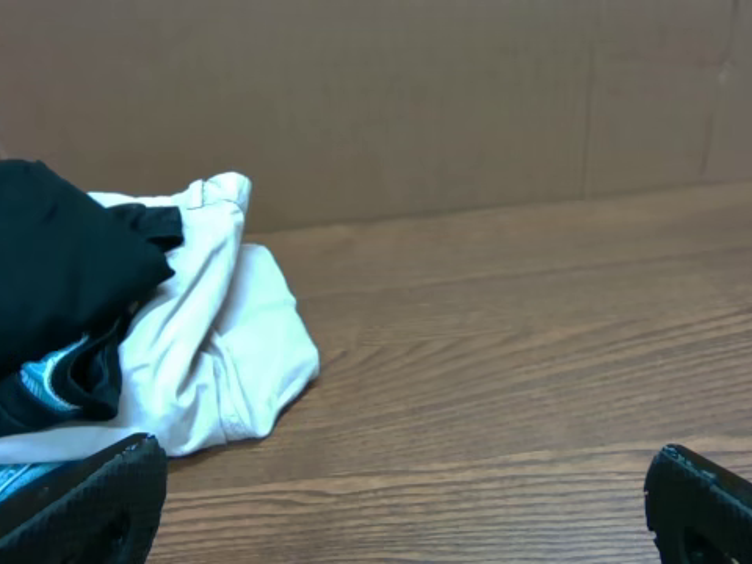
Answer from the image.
L/R offset to the black garment located at [30, 267]: Left by 0.227 m
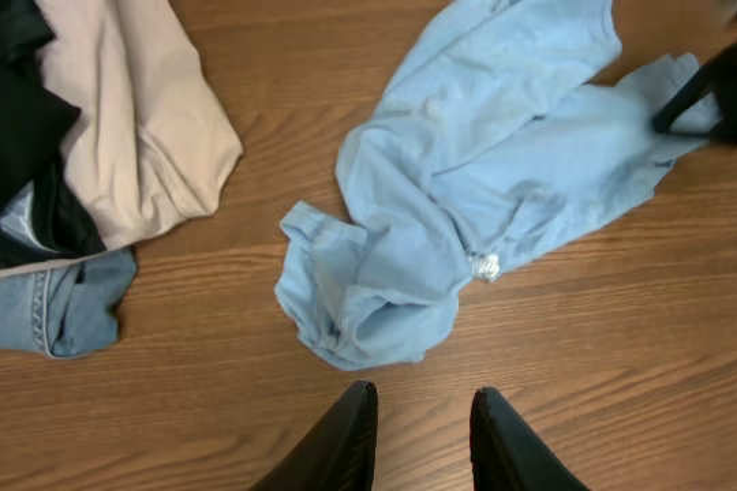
L/R offset to the black garment located at [33, 117]: Left by 0.257 m
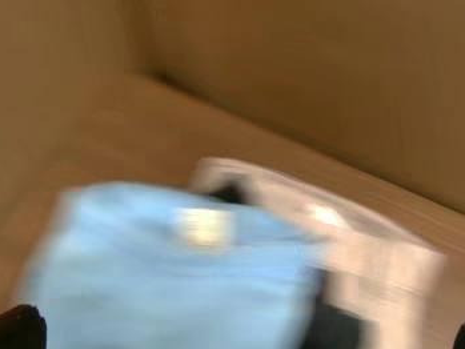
L/R offset to the blue cloth located at [176, 317]: Left by 0.057 m
